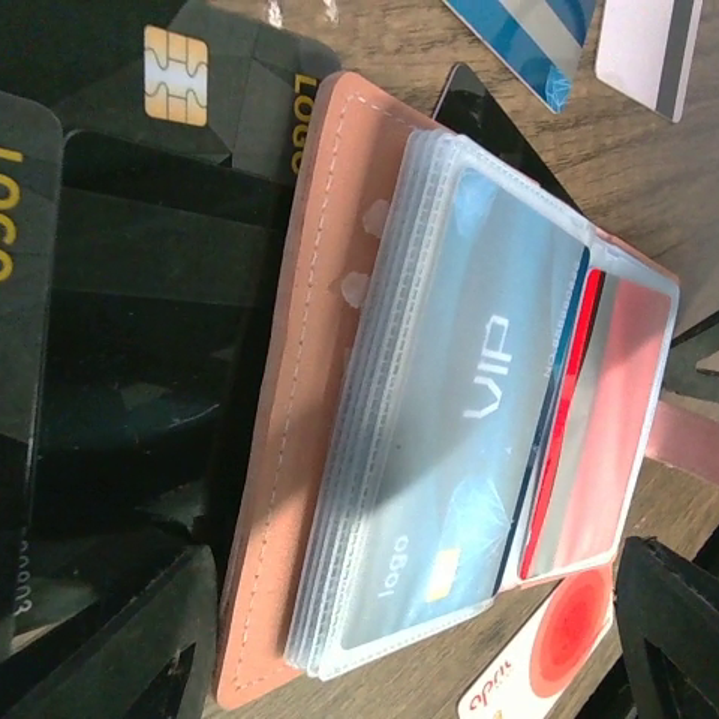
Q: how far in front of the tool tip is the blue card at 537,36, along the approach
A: The blue card at 537,36 is 7.3 cm ahead.
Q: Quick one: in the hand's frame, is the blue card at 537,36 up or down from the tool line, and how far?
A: The gripper should go 8.3 cm up.
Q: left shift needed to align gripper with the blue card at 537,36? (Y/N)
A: N.
